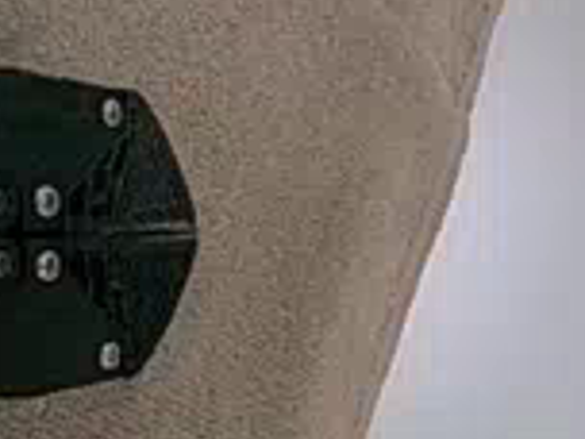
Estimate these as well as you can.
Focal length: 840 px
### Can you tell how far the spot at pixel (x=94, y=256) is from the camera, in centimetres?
Approximately 18.0 centimetres.

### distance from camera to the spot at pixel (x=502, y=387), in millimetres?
313 millimetres, roughly.

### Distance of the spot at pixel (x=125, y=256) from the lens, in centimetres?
It's 18.7 centimetres away.

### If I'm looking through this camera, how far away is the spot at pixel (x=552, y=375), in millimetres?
Roughly 337 millimetres.

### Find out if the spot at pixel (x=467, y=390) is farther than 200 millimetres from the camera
yes

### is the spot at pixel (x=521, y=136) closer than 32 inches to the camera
yes

